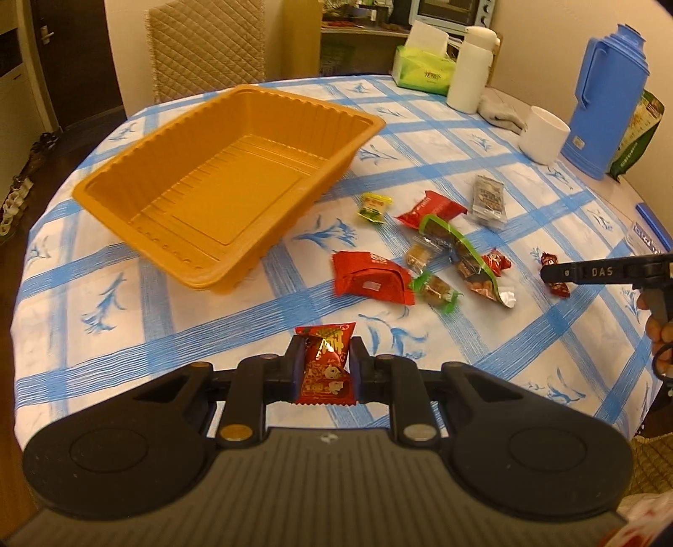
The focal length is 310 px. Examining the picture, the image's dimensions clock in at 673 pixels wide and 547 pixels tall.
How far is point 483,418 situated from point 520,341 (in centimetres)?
22.1

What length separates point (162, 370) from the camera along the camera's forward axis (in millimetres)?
200

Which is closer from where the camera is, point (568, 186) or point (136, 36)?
point (568, 186)

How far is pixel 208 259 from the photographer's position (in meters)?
0.26

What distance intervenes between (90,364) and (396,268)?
0.27m

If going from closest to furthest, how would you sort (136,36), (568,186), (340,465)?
(340,465)
(568,186)
(136,36)

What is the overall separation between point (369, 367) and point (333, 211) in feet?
0.76

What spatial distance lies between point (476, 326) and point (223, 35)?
1.17 metres

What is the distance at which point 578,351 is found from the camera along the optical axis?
228 mm

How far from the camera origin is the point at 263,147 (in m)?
0.38

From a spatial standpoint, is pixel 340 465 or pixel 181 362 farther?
pixel 181 362

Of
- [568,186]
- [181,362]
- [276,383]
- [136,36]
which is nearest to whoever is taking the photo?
[276,383]

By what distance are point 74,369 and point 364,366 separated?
24.4cm

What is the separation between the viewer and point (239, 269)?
22.9 cm

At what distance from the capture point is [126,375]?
19.2cm

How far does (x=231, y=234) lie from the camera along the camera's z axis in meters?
0.28

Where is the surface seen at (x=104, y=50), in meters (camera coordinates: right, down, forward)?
(-1.860, -1.790, 1.618)

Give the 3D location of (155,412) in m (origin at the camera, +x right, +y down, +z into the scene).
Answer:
(-0.041, 0.035, 0.061)

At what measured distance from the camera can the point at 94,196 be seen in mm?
240

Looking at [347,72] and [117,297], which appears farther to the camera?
[347,72]

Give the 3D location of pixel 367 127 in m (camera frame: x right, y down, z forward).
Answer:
(0.043, -0.153, 0.322)

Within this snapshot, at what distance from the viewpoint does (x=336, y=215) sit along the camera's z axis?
0.31 metres

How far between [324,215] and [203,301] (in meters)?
0.14
